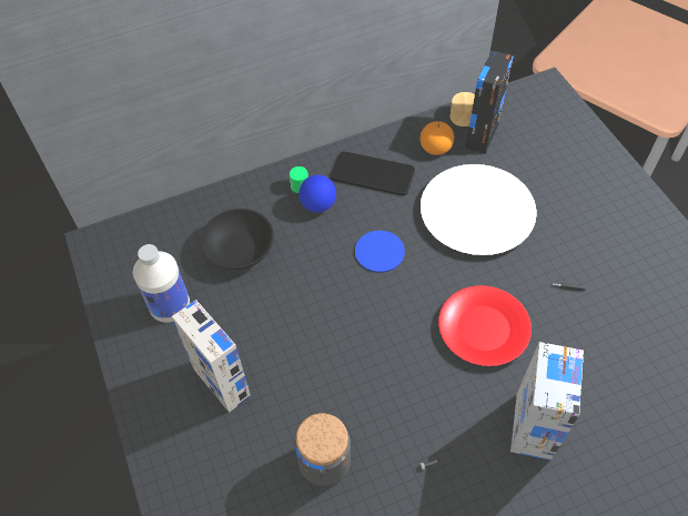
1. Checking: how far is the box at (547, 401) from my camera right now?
approximately 96.9 cm
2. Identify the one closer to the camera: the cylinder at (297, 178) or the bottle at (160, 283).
the bottle
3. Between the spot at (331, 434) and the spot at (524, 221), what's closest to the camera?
the spot at (331, 434)
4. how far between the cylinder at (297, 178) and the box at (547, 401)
approximately 61.3 cm
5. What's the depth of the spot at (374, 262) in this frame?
approximately 129.5 cm
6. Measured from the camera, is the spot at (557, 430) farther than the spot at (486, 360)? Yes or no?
no
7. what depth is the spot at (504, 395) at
approximately 115.9 cm
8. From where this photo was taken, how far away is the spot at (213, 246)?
approximately 131.1 cm
